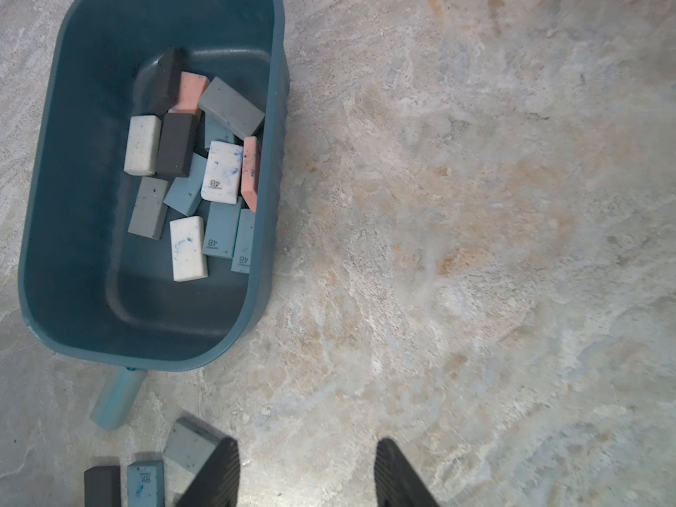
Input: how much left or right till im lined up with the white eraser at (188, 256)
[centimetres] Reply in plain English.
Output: To line the gripper up with the white eraser at (188, 256), it needs to move 9 centimetres left.
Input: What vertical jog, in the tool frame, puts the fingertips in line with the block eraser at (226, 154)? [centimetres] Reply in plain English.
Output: The TCP, moving up or down in the gripper's own frame to center on the block eraser at (226, 154), needs to go 5 centimetres up.
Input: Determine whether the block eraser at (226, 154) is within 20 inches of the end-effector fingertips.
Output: Yes
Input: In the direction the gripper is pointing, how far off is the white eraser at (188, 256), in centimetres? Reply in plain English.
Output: The remaining forward travel before the fingers are even with the white eraser at (188, 256) is 16 centimetres.
